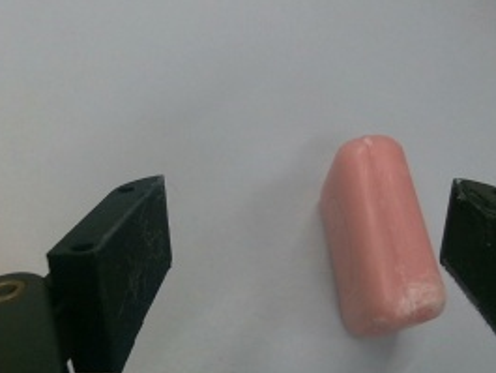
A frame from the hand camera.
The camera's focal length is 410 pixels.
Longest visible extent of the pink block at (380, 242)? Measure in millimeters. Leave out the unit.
76

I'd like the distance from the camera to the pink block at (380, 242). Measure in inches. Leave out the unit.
5.9

